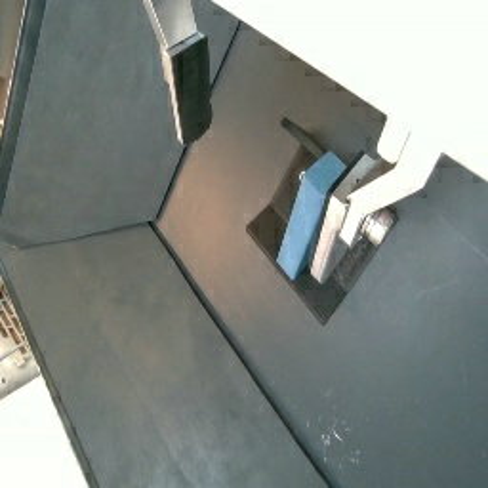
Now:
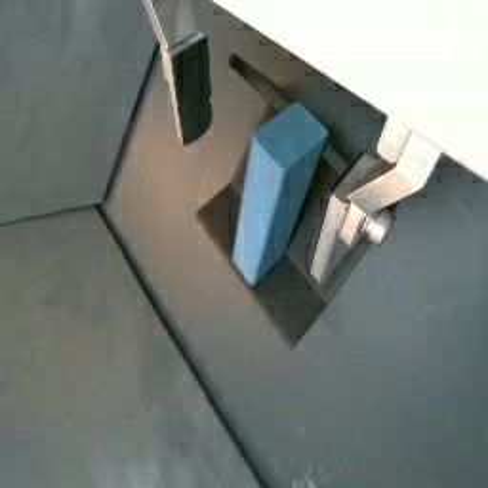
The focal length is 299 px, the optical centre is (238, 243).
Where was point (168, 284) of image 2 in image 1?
[215, 285]
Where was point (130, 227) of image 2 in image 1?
[180, 240]
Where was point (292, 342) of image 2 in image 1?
[323, 320]
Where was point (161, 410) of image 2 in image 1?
[213, 385]
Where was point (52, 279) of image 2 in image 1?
[117, 283]
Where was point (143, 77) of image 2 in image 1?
hidden
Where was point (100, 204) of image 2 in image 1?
[152, 222]
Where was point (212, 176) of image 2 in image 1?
[254, 198]
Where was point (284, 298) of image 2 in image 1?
[316, 288]
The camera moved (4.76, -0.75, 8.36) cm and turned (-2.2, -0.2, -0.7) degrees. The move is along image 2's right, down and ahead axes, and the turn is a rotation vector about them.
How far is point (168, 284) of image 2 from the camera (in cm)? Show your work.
In image 1: (215, 285)
Lens distortion: small, but non-square pixels can throw off triangulation
Depth by eye ≈ 34.1 cm
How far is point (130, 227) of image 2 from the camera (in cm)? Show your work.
In image 1: (180, 240)
Lens distortion: small
Corrected for the turn = (180, 240) rotated by (2.2, 0.2, 0.7) degrees = (181, 228)
Disparity in x = 181 - 130 = 51 px
Pixels from centre = 181 - 238 = -57 px
Depth = (focal length * move right - pixels from centre * move ahead) / disparity = (299 * 4.76 - (-57) * 8.36) / 51 = (1423.24 - (-476.52)) / 51 = 1899.76 / 51 = 37.3 cm
